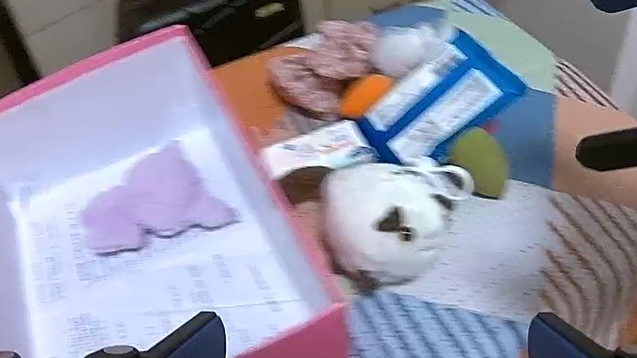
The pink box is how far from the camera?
36.0 centimeters
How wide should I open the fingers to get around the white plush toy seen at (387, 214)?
7.9 centimeters
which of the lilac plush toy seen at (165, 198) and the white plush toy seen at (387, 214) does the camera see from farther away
the lilac plush toy
